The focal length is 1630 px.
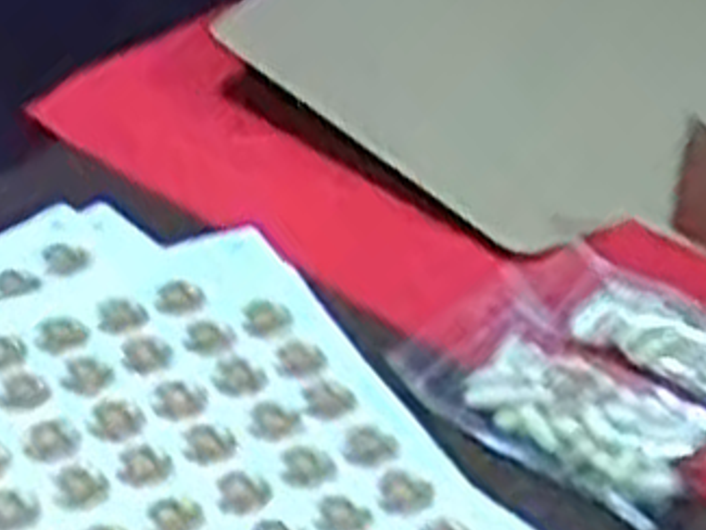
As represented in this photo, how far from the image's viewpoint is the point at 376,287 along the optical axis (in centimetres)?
93.0

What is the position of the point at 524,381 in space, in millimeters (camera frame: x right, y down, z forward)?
(89, 61, 864)

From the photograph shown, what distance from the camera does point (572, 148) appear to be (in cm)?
102.9

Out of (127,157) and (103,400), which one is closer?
(103,400)

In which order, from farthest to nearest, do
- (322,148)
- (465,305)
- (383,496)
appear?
(322,148) → (465,305) → (383,496)

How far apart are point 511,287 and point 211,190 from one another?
208mm

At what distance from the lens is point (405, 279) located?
3.044 ft

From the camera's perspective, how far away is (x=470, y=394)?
869mm

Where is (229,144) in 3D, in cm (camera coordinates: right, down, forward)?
(-7.8, -7.6, 102.0)

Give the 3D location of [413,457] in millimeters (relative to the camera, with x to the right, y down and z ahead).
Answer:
(31, 98, 842)

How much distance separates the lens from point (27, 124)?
40.26 inches

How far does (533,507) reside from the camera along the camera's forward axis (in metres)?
0.827

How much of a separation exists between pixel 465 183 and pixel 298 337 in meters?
0.230

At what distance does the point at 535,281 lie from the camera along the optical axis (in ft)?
2.971

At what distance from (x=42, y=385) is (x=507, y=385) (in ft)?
0.806

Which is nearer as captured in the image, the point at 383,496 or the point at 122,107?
the point at 383,496

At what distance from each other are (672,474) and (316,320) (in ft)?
0.692

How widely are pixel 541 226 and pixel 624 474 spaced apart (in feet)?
0.849

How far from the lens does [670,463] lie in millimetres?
830

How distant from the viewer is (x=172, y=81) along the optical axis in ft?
3.407

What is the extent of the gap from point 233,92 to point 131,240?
5.15 inches

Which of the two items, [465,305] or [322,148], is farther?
[322,148]

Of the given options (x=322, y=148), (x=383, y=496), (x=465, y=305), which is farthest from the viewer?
(x=322, y=148)
